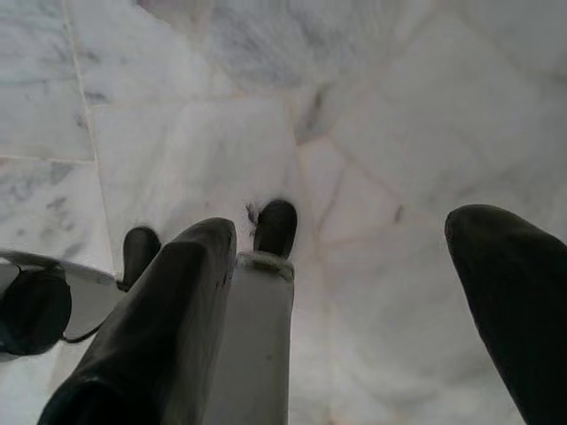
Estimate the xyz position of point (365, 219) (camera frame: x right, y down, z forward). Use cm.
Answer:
(14.8, 1.9, 64.3)

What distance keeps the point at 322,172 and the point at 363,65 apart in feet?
0.643

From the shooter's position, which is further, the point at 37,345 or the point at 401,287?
the point at 401,287

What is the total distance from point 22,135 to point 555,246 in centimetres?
79.2

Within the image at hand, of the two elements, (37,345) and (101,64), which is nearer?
(37,345)

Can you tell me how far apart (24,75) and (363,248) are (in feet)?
2.231

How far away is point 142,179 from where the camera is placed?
0.648 meters

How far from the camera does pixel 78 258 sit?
26.20 inches

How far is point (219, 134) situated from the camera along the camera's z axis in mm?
635

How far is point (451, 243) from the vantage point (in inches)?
3.81

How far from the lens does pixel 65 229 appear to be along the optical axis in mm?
661

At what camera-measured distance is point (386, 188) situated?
638 millimetres

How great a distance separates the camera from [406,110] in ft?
2.048

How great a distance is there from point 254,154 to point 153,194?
0.198 metres

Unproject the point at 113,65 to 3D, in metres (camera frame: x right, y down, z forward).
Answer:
(-0.298, -0.252, 0.630)

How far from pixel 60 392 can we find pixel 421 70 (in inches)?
26.72

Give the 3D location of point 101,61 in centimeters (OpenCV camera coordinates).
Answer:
(-32.0, -25.9, 63.0)

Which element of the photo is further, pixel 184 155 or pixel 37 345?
pixel 184 155

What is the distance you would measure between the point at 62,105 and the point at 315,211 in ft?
1.613

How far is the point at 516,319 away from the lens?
0.068 meters

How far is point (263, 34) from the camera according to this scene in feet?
2.017
